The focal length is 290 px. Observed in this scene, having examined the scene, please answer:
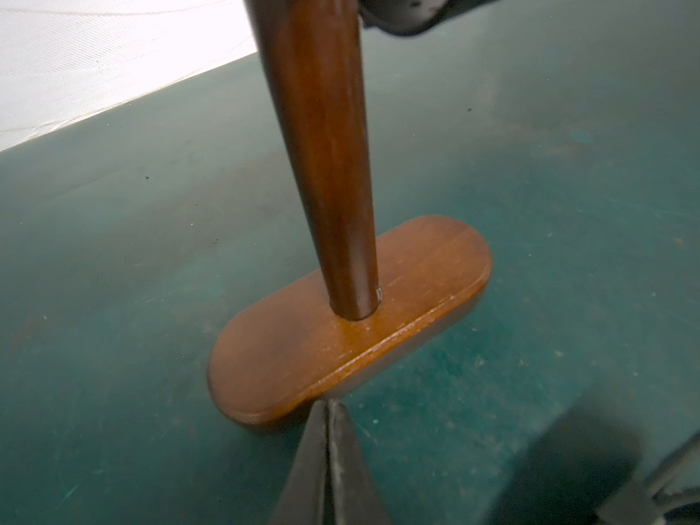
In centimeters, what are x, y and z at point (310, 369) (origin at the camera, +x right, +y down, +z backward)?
(-1.4, 3.5, -10.3)

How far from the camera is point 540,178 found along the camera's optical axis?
0.551 ft

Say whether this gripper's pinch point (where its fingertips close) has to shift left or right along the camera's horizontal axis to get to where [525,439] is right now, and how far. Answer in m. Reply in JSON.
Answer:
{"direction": "right", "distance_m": 0.063}

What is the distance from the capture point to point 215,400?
101 millimetres

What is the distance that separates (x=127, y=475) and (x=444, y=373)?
0.121m

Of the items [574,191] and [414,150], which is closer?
[574,191]

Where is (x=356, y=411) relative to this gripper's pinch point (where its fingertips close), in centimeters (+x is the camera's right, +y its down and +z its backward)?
(0.9, 0.3, -1.2)

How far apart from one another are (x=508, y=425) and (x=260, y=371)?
8.5 cm

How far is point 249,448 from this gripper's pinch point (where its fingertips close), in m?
0.034

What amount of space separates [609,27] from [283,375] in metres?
0.378

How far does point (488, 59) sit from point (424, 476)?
29.8 cm

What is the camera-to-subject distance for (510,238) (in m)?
0.146

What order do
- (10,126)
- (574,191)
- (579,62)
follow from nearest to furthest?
(574,191), (579,62), (10,126)

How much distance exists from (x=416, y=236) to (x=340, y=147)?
0.077m

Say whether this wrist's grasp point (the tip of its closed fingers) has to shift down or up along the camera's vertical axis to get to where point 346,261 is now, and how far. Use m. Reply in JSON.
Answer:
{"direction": "up", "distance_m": 0.048}

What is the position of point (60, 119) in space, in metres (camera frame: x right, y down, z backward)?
(-0.326, -0.150, -0.301)

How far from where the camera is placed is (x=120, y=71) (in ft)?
1.023

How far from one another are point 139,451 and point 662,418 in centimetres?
17.7

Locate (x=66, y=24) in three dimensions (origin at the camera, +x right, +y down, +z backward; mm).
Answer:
(-287, -226, -269)

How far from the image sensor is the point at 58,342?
0.138 meters

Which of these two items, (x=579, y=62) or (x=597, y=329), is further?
(x=579, y=62)

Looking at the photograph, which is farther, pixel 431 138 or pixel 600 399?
pixel 431 138

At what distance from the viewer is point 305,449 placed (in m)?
0.074

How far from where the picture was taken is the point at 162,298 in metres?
0.148

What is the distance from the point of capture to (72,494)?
100 millimetres

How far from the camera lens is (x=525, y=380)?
109mm

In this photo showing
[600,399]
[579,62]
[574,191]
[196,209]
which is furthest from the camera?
[579,62]
